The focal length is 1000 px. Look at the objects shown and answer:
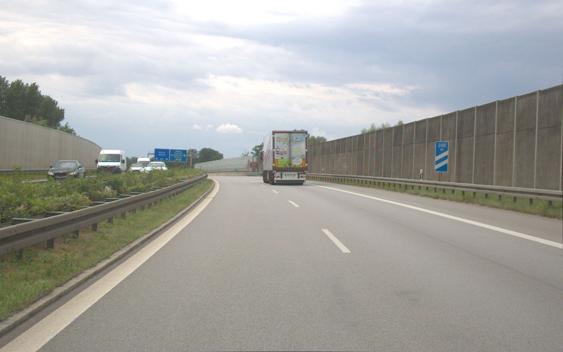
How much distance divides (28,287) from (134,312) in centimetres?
120

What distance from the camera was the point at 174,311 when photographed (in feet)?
33.4

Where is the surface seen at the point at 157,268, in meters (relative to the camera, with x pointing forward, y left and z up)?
(14.42, 1.75, -1.37)

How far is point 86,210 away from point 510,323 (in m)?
9.07

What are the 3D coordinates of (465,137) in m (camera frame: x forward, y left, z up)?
(51.34, -9.50, 1.76)

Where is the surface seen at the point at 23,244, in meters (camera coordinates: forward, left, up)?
(11.28, 2.88, -0.80)

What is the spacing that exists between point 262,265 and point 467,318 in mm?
5509

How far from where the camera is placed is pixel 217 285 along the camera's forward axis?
12.5m

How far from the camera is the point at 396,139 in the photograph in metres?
73.8

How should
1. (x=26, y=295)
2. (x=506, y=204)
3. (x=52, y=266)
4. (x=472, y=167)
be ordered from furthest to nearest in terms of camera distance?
1. (x=472, y=167)
2. (x=506, y=204)
3. (x=52, y=266)
4. (x=26, y=295)

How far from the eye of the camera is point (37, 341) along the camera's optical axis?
27.9 ft

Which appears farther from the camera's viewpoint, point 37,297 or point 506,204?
point 506,204

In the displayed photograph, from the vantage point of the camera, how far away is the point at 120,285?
12371 millimetres

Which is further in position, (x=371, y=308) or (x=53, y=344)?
(x=371, y=308)

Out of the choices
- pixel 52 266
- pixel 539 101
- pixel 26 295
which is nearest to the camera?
pixel 26 295

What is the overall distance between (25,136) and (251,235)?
6012 centimetres

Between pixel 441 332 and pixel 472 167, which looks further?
pixel 472 167

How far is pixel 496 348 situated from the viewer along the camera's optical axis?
27.1 ft

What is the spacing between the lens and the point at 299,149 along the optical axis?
73.0 m

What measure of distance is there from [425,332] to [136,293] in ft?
13.0

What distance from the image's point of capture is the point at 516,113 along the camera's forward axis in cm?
4160

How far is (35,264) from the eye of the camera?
12.9m

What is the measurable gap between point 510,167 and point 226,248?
26603 millimetres
